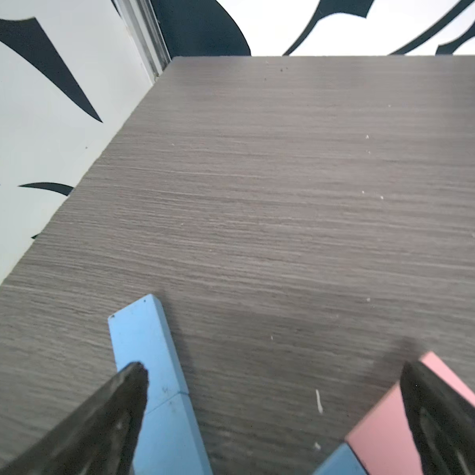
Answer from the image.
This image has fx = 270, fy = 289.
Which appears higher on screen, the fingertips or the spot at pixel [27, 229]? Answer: the spot at pixel [27, 229]
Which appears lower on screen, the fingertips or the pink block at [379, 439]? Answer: the pink block at [379, 439]
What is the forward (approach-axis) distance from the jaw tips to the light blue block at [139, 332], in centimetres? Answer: ~4.9 cm
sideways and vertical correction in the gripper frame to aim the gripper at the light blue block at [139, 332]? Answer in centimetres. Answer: 7.5 cm left, 3.1 cm down
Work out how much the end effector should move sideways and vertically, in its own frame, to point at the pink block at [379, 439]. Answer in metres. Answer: 0.051 m right, 0.048 m down
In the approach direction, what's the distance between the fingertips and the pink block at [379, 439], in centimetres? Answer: ~0.6 cm
